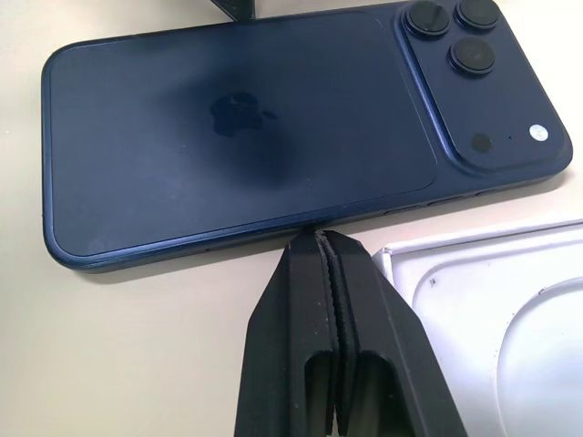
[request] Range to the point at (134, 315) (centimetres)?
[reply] 9 centimetres
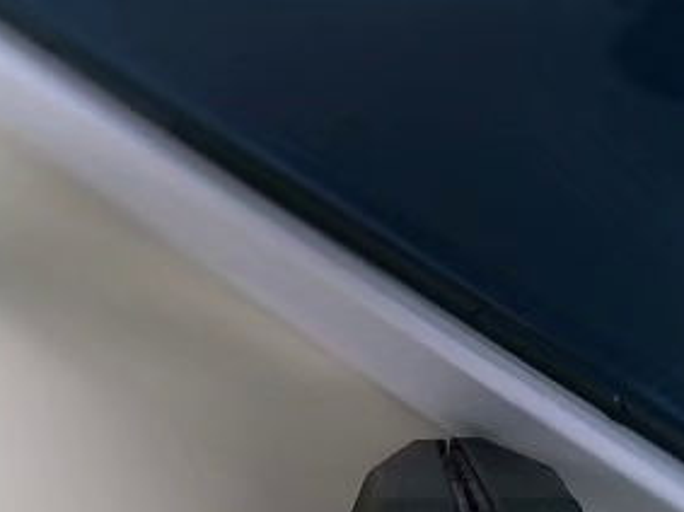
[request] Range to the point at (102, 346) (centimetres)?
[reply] 10 centimetres
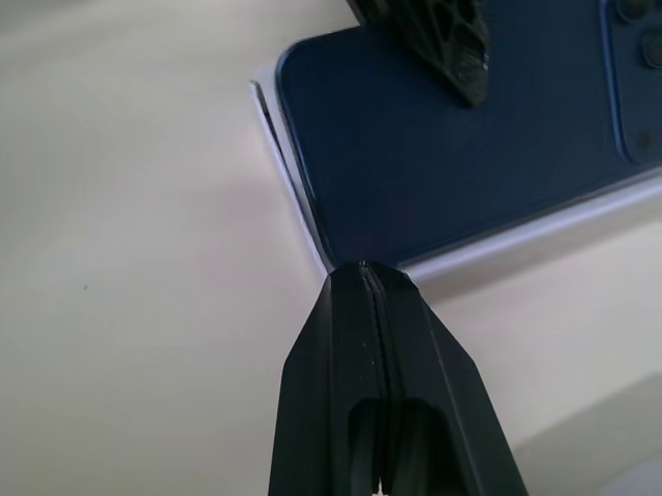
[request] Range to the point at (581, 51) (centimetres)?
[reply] 12 centimetres
